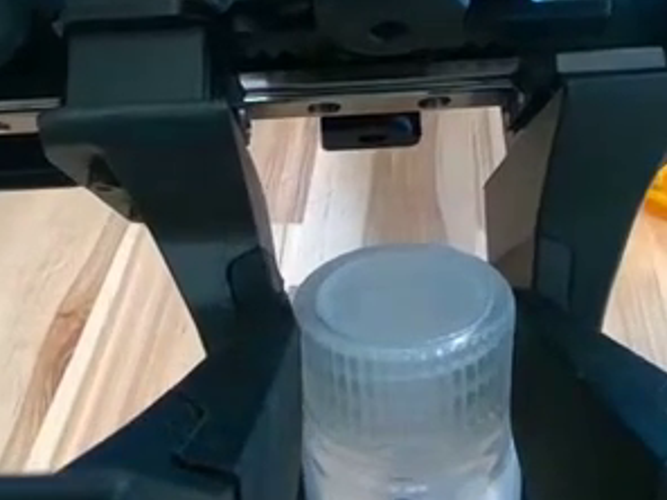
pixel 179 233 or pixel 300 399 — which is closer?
pixel 300 399

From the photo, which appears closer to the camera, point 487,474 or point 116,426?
point 487,474

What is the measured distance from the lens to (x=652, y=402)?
0.073 metres

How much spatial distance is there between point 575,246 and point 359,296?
0.041m

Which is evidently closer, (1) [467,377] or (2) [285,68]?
(1) [467,377]

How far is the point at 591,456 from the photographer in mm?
74

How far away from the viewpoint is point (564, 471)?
0.081m

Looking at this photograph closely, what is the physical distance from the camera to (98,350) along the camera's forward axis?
1.063 ft

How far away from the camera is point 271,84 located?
0.395ft

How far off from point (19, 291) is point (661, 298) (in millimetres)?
301

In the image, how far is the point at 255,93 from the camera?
4.76 inches

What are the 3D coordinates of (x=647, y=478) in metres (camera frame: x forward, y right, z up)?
(0.064, 0.027, -0.019)

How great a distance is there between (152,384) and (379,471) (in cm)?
22.6

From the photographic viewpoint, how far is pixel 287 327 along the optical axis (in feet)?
0.307

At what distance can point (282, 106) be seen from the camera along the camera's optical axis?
4.97 inches

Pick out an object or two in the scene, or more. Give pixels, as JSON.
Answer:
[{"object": "clear medicine bottle", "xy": [406, 469]}]

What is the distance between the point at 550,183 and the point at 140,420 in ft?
0.248

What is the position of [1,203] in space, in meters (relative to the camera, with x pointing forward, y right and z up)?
(0.383, -0.174, 0.024)
